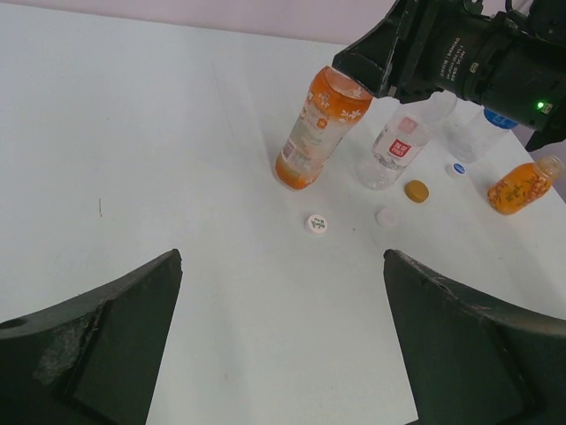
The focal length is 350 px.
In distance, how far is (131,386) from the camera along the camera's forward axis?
101 mm

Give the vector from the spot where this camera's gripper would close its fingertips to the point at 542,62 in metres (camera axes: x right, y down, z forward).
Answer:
(0.173, -0.119, 0.079)

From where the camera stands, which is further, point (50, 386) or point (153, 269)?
point (153, 269)

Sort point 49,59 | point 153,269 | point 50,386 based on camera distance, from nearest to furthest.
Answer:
point 50,386, point 153,269, point 49,59

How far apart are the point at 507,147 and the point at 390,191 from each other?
379 millimetres

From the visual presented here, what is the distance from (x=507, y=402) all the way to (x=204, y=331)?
0.343 metres

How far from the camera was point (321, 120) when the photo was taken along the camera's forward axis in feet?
1.306

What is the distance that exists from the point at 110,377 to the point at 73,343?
2.1 cm

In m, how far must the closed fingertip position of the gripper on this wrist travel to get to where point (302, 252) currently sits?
0.312

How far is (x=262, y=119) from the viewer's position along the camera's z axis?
0.567 m

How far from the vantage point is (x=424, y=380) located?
0.106 metres

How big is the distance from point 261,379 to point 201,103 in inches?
16.12

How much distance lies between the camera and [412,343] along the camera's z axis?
0.116 meters

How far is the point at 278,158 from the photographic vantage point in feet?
1.616

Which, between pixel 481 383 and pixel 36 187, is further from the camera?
pixel 36 187

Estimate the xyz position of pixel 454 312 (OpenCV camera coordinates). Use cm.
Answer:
(4.3, 2.5, 8.7)

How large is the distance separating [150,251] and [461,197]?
1.714 ft

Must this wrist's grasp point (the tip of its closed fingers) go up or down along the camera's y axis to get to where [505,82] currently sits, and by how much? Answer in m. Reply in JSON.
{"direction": "up", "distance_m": 0.112}

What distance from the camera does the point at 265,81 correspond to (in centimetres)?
62.1

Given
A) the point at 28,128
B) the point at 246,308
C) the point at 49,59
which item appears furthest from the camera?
the point at 49,59

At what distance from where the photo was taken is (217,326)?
38.0 centimetres

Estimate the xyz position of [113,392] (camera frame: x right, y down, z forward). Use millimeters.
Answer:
(-46, 47, 91)

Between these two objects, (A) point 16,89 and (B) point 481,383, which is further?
(A) point 16,89

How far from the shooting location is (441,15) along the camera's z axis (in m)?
0.261

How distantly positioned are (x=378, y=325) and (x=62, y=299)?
36.2 cm

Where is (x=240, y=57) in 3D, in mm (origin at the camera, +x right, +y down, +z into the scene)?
(-83, -292, 637)

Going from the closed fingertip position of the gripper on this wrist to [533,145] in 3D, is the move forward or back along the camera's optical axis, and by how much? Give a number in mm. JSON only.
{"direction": "forward", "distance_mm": 114}
